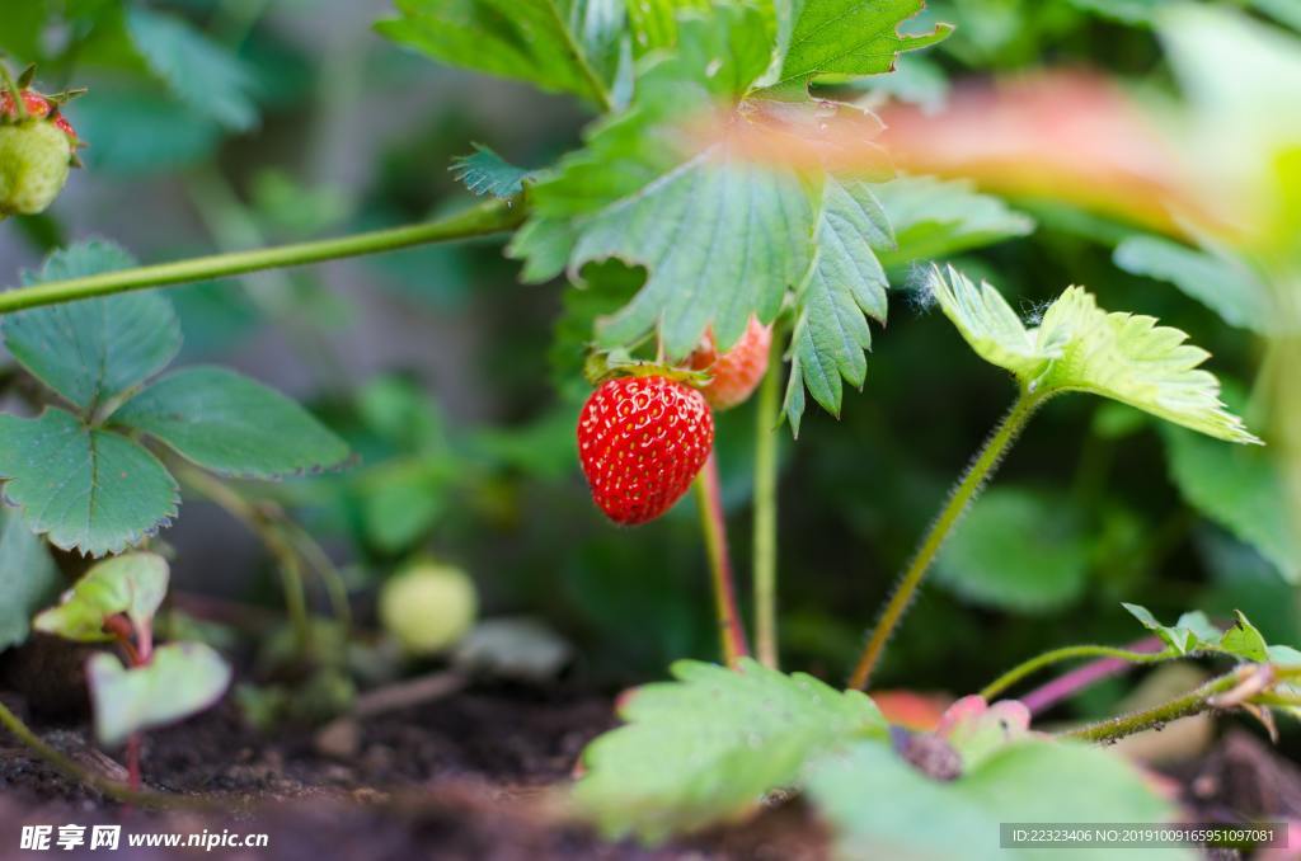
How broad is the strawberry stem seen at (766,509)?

0.003 metres.

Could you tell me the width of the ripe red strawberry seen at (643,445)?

0.023 metres.

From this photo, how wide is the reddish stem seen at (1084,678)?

0.004 metres.

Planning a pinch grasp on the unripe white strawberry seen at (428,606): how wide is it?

0.020 metres.

